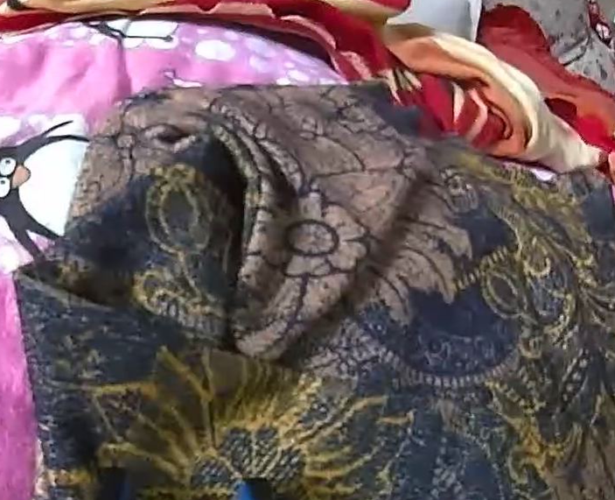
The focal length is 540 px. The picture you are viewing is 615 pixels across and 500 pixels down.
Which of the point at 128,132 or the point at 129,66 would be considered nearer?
the point at 128,132

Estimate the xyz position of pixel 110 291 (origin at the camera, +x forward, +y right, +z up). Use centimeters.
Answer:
(11.7, -4.5, -0.9)

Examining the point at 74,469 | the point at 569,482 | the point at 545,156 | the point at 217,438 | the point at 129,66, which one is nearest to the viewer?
the point at 74,469

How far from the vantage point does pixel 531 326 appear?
0.572 ft

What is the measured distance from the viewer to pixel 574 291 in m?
0.192

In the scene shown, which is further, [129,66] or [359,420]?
[129,66]

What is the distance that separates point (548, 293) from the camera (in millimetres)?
186

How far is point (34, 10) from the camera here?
0.734 feet

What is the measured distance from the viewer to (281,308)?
13.7cm

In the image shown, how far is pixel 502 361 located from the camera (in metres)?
0.162

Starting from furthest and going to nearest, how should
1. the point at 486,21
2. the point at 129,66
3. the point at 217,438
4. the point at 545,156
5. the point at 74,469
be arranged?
the point at 486,21, the point at 545,156, the point at 129,66, the point at 217,438, the point at 74,469

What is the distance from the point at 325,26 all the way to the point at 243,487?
0.815 ft

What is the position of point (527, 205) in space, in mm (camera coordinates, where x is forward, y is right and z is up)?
(215, 94, 22)

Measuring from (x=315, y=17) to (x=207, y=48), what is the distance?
7.1 centimetres

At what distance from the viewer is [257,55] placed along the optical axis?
25.5 centimetres

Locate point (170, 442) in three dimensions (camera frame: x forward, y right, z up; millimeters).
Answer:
(109, -29, -42)

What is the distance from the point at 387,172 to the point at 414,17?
613 mm

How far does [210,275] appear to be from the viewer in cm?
12.9

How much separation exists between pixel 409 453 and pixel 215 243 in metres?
0.075

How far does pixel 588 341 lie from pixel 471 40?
2.315 feet

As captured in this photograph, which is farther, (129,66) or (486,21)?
(486,21)

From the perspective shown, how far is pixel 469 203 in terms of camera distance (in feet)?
0.636
